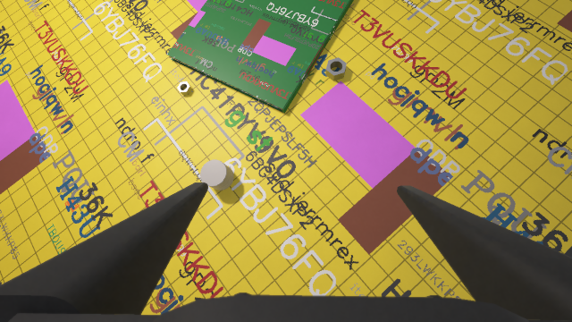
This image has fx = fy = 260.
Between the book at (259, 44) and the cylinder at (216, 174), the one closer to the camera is the cylinder.
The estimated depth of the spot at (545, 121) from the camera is 0.240 m.
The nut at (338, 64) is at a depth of 0.278 m.
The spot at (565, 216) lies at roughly 0.217 m from the camera.
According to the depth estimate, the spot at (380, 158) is 0.250 m from the camera.
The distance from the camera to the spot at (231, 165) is 0.267 m.
